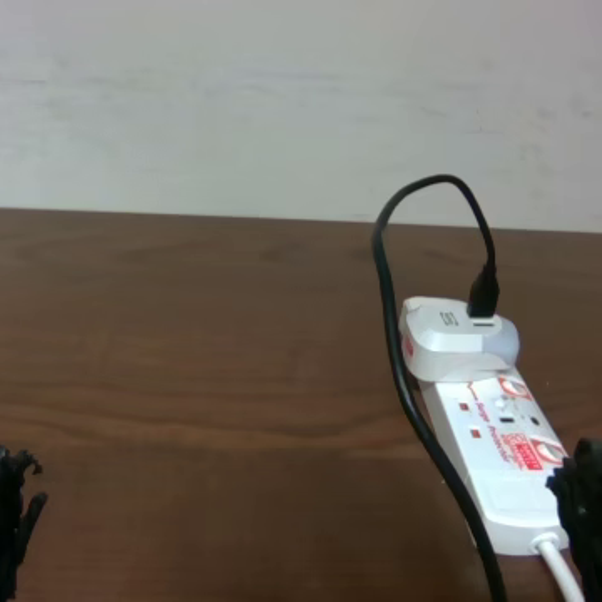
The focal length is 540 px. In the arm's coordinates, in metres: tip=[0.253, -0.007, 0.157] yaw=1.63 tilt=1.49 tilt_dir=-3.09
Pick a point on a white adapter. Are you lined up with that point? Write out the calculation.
White adapter: at (457, 328)
Spot straight below the gripper: below the image
Error right in the image ≈ 0.110 m
Error up in the image ≈ 0.220 m
Image right, in the arm's axes = (cos(yaw), sin(yaw)) = (cos(1.63), sin(1.63)) = (-0.059, 0.998)
Image up, in the arm's axes = (-sin(yaw), cos(yaw)) = (-0.998, -0.059)
Move = error right × image right + error up × image up = 0.110 × (-0.059, 0.998) + 0.220 × (-0.998, -0.059) = (-0.226, 0.097) m
Goal = tip + move = (0.253, -0.007) + (-0.226, 0.097) = (0.027, 0.090) m
Distance to move = √((-0.226)² + 0.097²) = 0.246 m
Lined up (within 0.02 m)? 0.246 ≥ 0.02, so no
